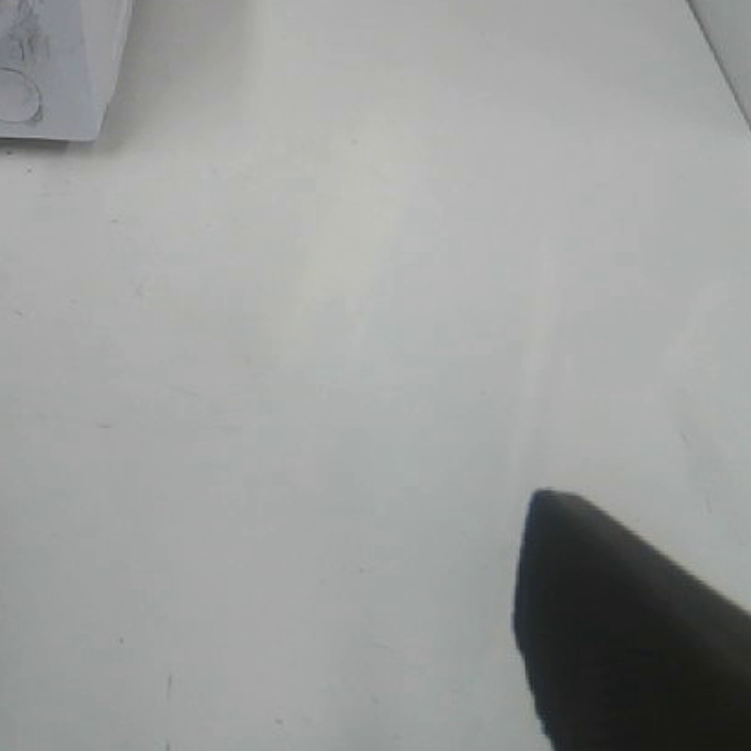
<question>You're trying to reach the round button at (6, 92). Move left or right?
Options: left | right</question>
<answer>left</answer>
